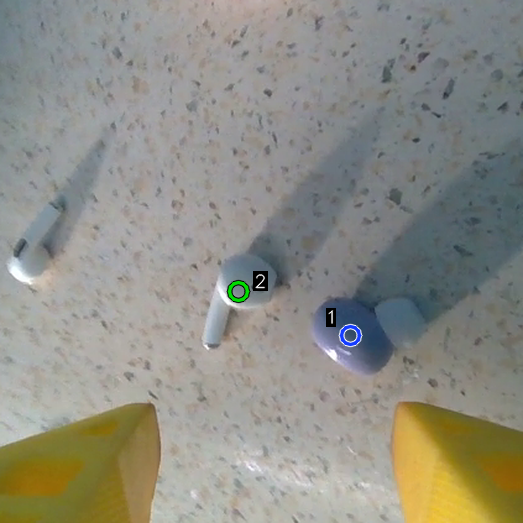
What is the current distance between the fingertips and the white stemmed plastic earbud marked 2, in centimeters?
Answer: 4.8 cm
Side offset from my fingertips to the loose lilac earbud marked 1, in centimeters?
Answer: 1.8 cm to the right
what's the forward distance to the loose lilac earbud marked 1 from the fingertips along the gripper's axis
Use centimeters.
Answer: 2.6 cm
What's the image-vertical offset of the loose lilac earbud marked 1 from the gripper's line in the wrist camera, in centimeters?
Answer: 0.3 cm up
